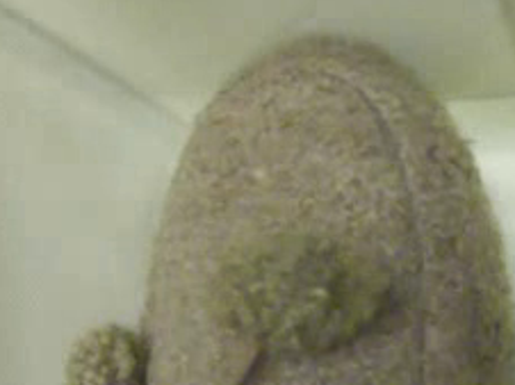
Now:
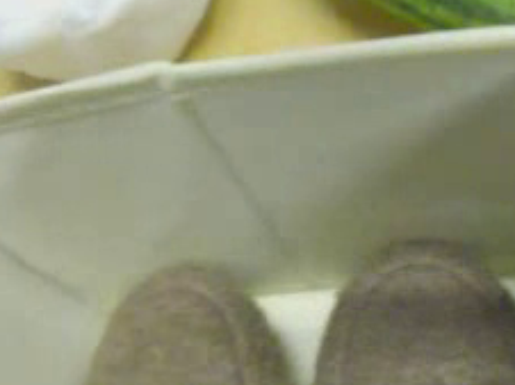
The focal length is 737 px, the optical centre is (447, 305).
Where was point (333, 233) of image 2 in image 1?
out of view
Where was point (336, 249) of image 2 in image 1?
out of view
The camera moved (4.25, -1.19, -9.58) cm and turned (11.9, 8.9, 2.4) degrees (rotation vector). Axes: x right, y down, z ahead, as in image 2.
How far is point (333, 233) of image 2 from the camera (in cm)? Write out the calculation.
Match in image 1: out of view, so can't triangulate
Depth ≈ 23.5 cm
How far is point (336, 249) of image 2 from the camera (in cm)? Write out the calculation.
Match in image 1: out of view, so can't triangulate
Depth ≈ 24.6 cm
